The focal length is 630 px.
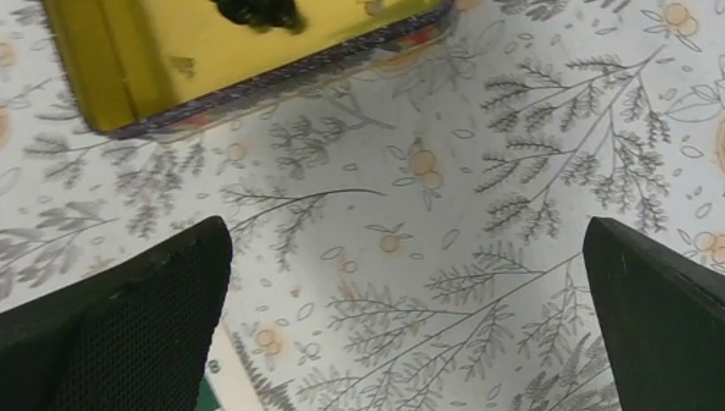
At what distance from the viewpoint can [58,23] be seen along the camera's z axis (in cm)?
27.4

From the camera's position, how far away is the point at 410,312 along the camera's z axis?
30.6 centimetres

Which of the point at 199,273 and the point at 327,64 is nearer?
the point at 199,273

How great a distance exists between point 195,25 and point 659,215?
0.25m

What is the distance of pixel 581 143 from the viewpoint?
287 mm

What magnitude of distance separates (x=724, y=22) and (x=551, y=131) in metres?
0.10

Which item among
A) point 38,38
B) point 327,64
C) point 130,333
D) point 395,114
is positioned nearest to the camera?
point 130,333

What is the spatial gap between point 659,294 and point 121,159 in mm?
287

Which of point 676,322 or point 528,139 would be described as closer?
point 676,322

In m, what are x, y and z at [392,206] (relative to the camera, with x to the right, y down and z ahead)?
(0.015, 0.000, 0.305)

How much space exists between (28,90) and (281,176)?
0.477 feet

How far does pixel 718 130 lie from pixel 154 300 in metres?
0.26

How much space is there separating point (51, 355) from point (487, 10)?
25.8 centimetres

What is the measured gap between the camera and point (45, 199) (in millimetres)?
338

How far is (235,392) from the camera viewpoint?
322 mm

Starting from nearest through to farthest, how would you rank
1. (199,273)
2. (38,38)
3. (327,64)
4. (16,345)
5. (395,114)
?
(16,345) < (199,273) < (327,64) < (395,114) < (38,38)

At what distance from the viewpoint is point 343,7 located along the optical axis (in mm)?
304

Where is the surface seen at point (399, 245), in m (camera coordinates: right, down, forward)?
(0.019, 0.019, 0.305)

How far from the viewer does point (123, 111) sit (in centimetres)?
29.9

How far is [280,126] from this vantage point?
12.34 inches

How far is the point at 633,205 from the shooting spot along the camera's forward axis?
0.28 meters

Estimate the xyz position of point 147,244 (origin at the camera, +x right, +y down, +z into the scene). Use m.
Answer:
(-0.108, 0.019, 0.329)

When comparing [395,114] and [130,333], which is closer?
[130,333]
